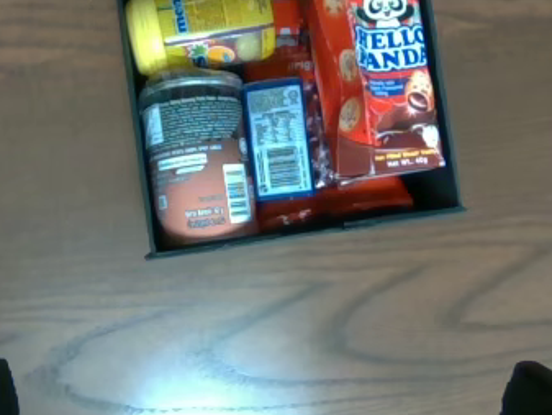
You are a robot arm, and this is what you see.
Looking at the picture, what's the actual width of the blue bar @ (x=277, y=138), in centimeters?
My estimate is 3.6 centimeters.
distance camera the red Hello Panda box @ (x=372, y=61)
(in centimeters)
Close to 32.1 centimeters.
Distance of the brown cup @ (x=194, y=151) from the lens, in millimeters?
Around 320 millimeters.
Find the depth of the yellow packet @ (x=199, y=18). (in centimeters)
33.1 centimeters from the camera.
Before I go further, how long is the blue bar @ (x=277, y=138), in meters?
0.072 meters end to end.
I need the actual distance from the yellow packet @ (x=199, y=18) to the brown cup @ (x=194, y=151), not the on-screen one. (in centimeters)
Just about 8.4 centimeters.
